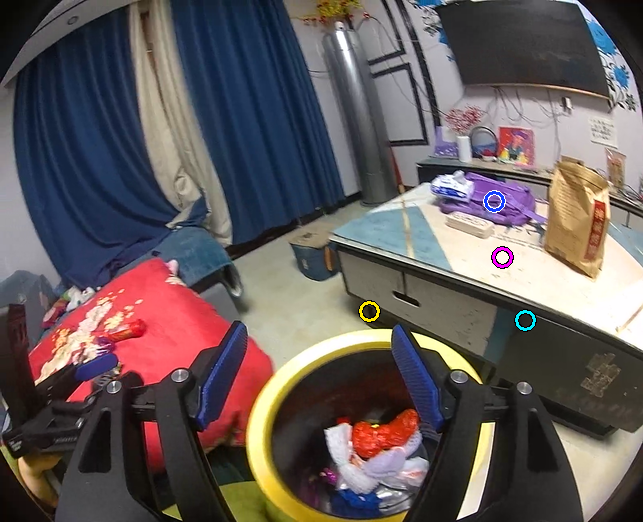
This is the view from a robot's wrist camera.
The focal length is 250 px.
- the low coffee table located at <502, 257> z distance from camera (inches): 19.7
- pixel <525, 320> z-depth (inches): 15.1
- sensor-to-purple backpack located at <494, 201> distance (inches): 26.4
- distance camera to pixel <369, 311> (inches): 39.0
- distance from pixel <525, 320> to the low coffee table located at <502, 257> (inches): 7.2
